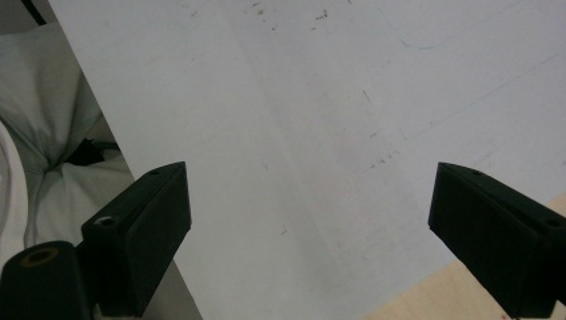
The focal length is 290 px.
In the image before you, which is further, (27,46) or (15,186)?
(27,46)

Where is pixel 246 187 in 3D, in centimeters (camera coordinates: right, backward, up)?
(-3.4, -27.5, -2.6)

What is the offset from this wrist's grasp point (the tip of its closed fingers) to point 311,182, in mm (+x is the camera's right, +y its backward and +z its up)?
(19, -167, -15)

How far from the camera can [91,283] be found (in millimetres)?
63

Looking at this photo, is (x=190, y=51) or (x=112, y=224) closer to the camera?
(x=112, y=224)

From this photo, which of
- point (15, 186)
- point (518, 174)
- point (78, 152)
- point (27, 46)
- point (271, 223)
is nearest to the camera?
point (271, 223)

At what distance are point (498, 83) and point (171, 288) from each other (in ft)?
1.46

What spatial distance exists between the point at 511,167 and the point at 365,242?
172 millimetres

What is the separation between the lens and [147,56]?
286 millimetres

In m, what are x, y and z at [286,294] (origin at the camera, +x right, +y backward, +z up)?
(0.004, -0.263, -0.122)

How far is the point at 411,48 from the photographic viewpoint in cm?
30.6

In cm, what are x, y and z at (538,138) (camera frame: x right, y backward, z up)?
(26.7, -30.0, 2.3)

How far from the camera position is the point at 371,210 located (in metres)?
0.28

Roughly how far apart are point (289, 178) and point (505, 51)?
27.4 cm

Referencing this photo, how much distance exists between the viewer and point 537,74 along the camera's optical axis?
0.31 metres

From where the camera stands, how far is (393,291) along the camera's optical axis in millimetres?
269

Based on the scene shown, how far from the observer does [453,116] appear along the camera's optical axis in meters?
0.30

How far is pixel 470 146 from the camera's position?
0.29m

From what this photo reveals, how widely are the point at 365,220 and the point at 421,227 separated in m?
0.06

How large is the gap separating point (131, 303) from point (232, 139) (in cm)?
22.1

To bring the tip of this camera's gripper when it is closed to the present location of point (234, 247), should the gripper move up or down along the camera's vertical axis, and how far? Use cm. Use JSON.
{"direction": "down", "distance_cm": 7.4}

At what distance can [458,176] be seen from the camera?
8.4 centimetres

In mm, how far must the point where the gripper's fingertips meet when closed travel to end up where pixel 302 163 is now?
169

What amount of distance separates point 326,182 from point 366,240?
67mm

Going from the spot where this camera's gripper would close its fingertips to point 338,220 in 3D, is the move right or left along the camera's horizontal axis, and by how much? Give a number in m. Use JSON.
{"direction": "right", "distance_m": 0.044}

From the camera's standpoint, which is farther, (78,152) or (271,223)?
(78,152)

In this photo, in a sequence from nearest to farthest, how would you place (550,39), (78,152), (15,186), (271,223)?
(271,223) < (550,39) < (15,186) < (78,152)
